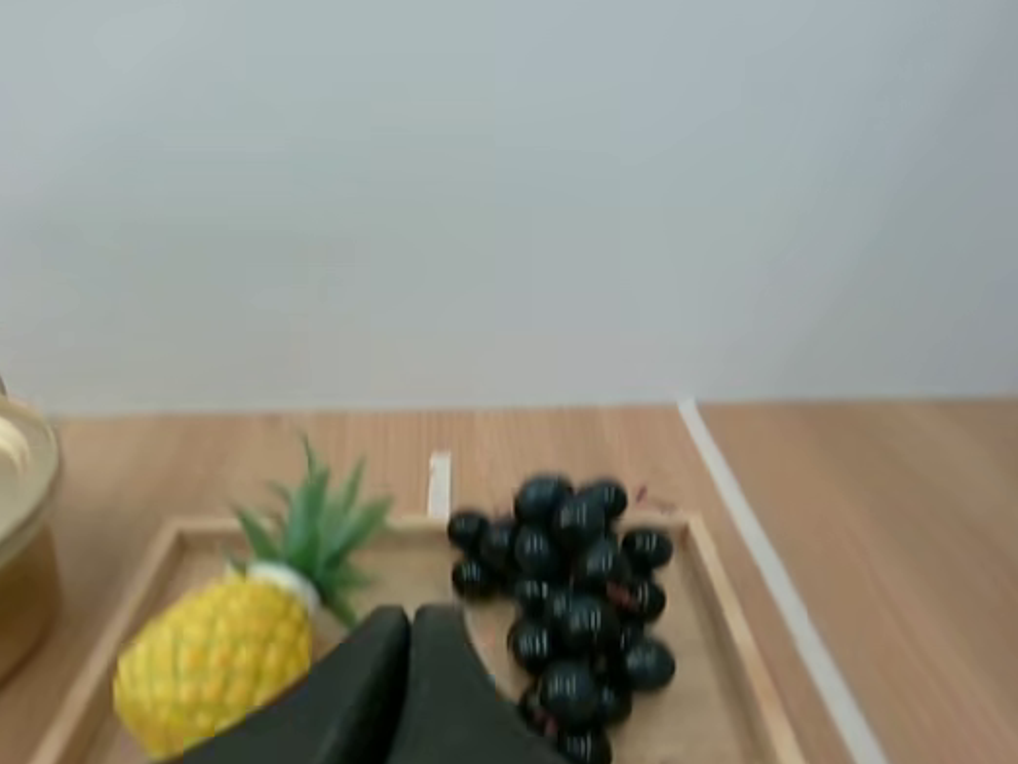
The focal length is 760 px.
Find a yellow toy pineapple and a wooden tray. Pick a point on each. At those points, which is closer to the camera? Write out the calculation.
Yellow toy pineapple: at (233, 640), depth ≈ 24.7 cm
Wooden tray: at (710, 761), depth ≈ 27.1 cm
Depths: 24.7 < 27.1
Closer to the camera: yellow toy pineapple
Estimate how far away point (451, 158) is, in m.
0.43
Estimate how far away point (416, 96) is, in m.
0.41
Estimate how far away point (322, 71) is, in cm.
40.0
